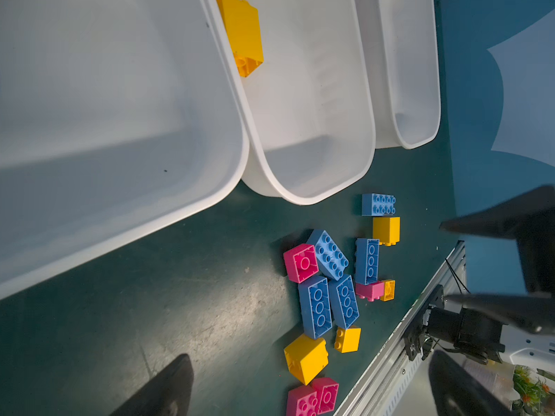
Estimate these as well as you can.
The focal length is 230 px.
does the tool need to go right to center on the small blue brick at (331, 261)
yes
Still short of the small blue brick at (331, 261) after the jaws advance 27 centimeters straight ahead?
no
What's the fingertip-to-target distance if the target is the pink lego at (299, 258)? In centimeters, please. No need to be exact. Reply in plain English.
It's 17 centimeters.
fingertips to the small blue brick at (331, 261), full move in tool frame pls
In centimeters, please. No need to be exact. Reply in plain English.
Shift 3 centimeters right, 8 centimeters down and 19 centimeters forward.
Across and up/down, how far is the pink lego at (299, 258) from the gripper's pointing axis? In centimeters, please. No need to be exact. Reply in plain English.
To line the gripper up with the pink lego at (299, 258) in its own frame, it should move 1 centimeter left and 6 centimeters down.
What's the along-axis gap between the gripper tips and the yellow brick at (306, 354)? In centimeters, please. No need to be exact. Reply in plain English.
About 12 centimeters along the axis.
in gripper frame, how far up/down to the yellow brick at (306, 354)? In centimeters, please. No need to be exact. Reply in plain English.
The up/down offset of the yellow brick at (306, 354) from the tool axis, in the gripper's own frame, is 15 centimeters down.
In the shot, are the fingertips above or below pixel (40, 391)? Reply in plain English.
In the shot, the fingertips are above pixel (40, 391).
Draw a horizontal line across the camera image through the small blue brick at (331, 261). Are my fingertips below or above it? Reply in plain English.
In the camera image, the fingertips are below the small blue brick at (331, 261).
